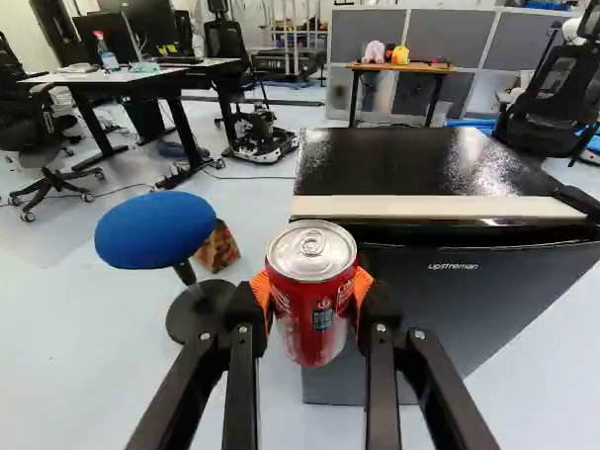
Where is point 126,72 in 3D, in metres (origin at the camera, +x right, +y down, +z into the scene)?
(-1.082, -0.948, 1.524)

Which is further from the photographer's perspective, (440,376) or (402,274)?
(402,274)

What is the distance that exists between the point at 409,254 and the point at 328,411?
742mm

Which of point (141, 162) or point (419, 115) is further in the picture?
point (419, 115)

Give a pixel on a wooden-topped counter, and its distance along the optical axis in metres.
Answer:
(411, 68), 2.226 metres

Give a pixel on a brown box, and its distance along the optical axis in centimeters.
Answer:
(218,248), 119.9 centimeters

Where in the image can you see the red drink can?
(310,313)

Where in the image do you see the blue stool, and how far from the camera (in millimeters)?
(154,229), 642 millimeters

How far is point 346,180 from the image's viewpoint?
416 mm

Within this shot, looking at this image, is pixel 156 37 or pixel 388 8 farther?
pixel 388 8

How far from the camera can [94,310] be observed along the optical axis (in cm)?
112.8

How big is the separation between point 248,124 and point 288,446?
301.0 centimetres

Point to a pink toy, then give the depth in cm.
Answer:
(375, 52), 239.6 cm

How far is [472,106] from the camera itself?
2717mm

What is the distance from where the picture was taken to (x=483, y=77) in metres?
2.516

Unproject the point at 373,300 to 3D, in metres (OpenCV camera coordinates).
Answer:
(0.045, 0.046, 0.141)

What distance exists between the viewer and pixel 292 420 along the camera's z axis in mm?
754

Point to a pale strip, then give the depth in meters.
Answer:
(439,208), 0.337 meters

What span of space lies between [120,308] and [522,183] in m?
1.509

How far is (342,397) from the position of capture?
2.391ft

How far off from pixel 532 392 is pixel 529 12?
3.206 meters

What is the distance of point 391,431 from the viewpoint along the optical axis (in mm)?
79

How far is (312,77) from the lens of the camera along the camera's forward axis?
5692 millimetres
